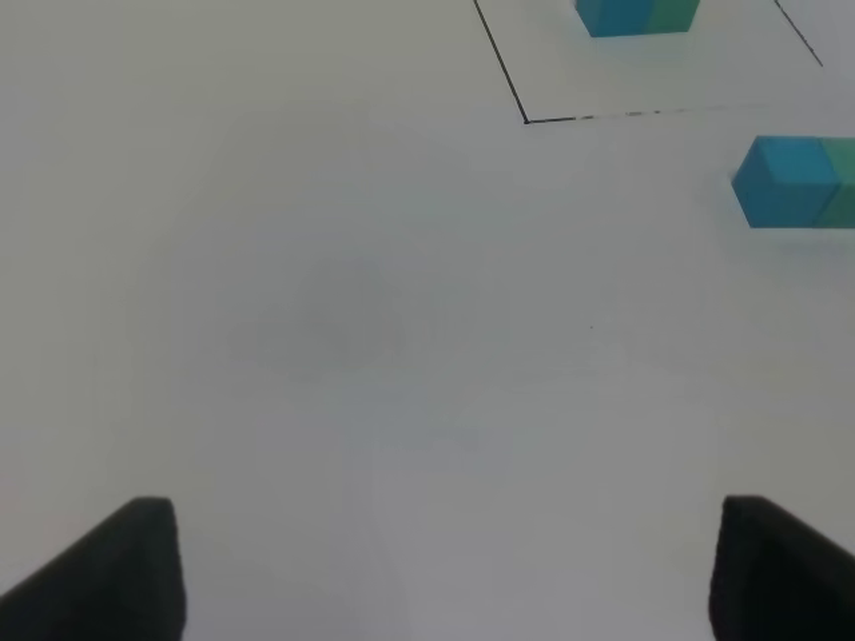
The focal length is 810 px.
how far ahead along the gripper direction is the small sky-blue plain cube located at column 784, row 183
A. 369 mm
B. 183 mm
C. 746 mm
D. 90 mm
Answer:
A
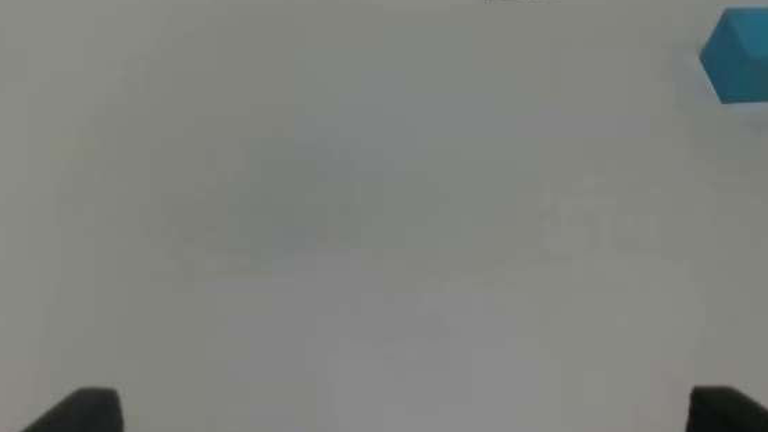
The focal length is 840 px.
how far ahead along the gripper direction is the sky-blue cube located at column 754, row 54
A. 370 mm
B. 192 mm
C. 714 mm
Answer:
A
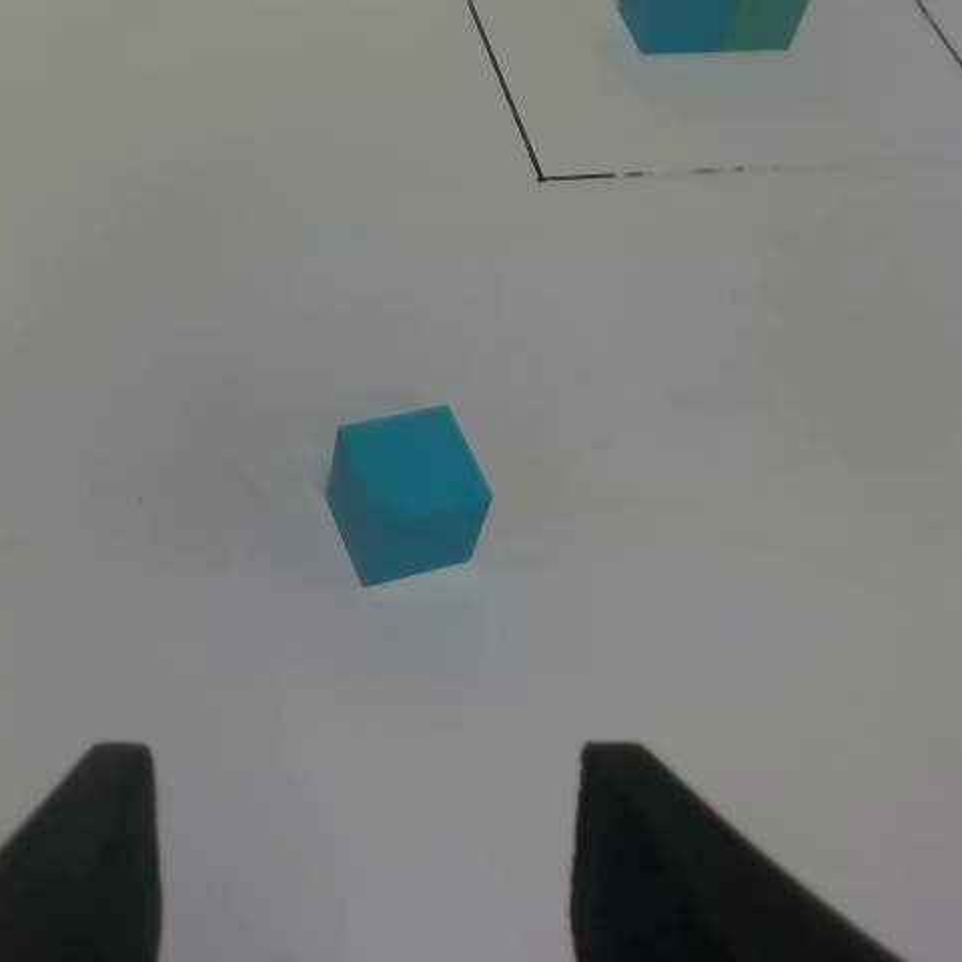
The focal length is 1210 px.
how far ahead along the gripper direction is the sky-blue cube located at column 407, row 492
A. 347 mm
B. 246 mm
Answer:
B
